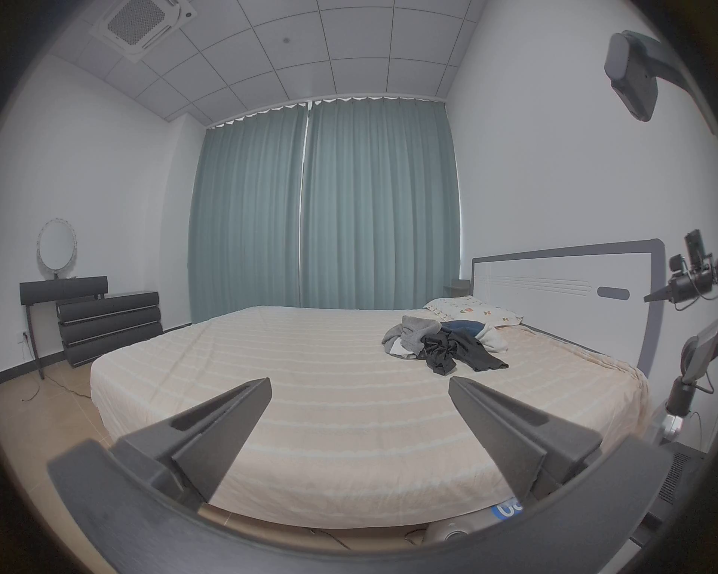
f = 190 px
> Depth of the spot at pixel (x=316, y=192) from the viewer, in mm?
1911 mm.
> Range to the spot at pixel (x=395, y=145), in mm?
About 1826 mm.
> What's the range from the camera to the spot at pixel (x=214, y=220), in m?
Close to 1.992 m.
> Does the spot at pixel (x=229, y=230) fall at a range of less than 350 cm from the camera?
Yes.
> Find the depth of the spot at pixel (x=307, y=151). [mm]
Its depth is about 1875 mm.
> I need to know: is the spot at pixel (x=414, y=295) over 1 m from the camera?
Yes.
